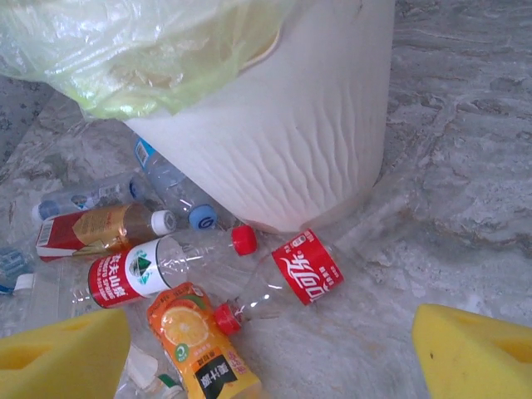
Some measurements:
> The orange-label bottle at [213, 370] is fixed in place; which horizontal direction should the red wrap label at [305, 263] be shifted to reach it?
Left.
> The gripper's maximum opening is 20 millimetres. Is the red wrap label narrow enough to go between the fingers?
No.
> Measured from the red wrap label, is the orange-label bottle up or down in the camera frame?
Down.
